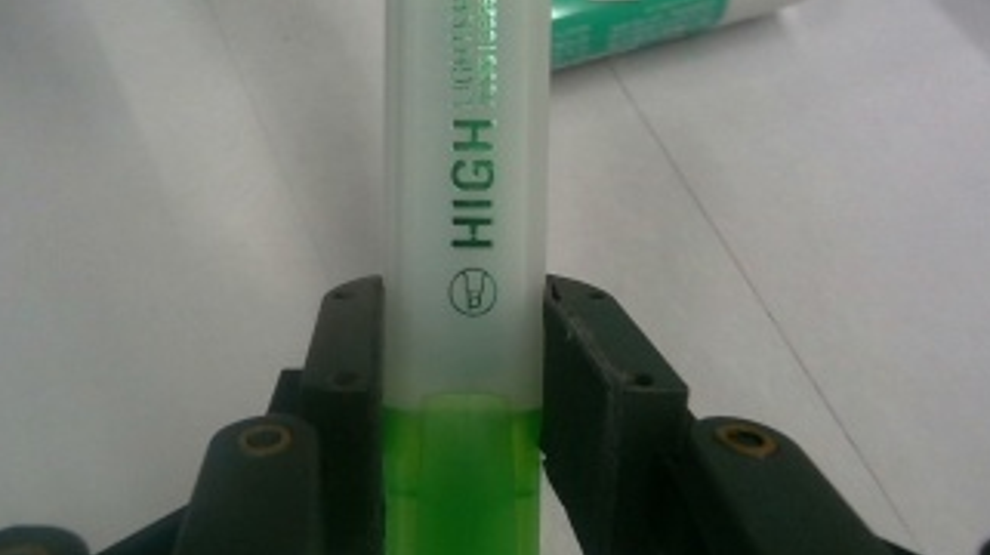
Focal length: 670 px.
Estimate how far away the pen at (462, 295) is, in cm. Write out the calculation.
Actual size ≈ 2.0 cm
Opposite edges: (387, 295), (541, 296)
Apparent size = √((541 − 387)² + (296 − 295)²) = 154 px
Depth = focal length × actual size / apparent size = 670 × 2.0 / 154 = 8.7 cm
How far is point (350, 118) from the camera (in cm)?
17.9
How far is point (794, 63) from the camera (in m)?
0.177
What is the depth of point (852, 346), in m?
0.155
